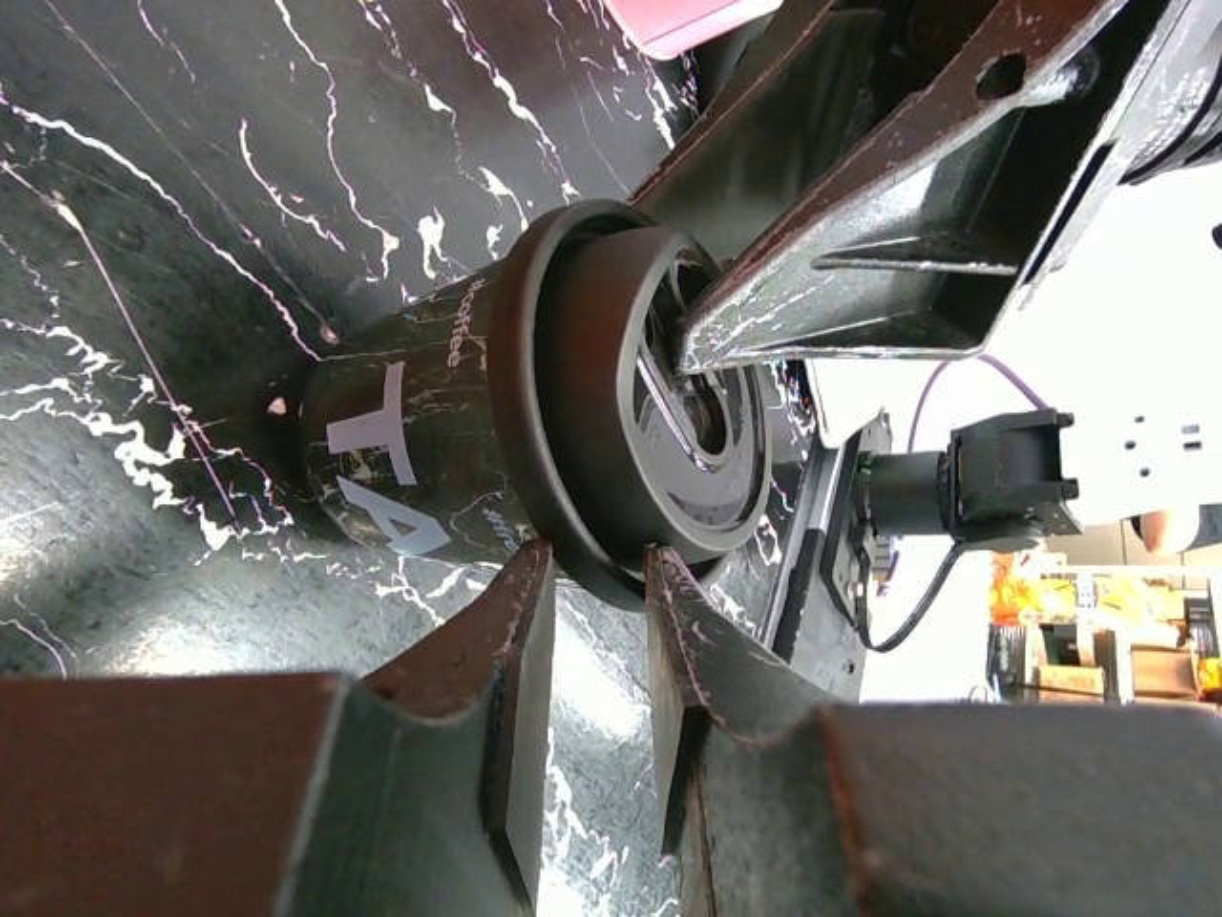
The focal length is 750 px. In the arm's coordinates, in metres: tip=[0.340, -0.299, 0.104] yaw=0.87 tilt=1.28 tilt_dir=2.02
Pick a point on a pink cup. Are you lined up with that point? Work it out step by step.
Pink cup: at (669, 33)
Where the gripper would land if lowered straight down: (604, 561)
Gap right in the image ≈ 0.144 m
Gap up in the image ≈ 0.264 m
Image right, in the arm's axes = (cos(yaw), sin(yaw)) = (cos(0.87), sin(0.87)) = (0.645, 0.764)
Image up, in the arm's axes = (-sin(yaw), cos(yaw)) = (-0.764, 0.645)
Move = gap right * image right + gap up * image up = 0.144 * (0.645, 0.764) + 0.264 * (-0.764, 0.645) = (-0.109, 0.280) m
New position = tip + move = (0.340, -0.299) + (-0.109, 0.280) = (0.231, -0.019) m
Length of the move = sqrt((-0.109)^2 + 0.280^2) = 0.300 m
Lined up (within 0.02 m)? 0.300 >= 0.02, so no
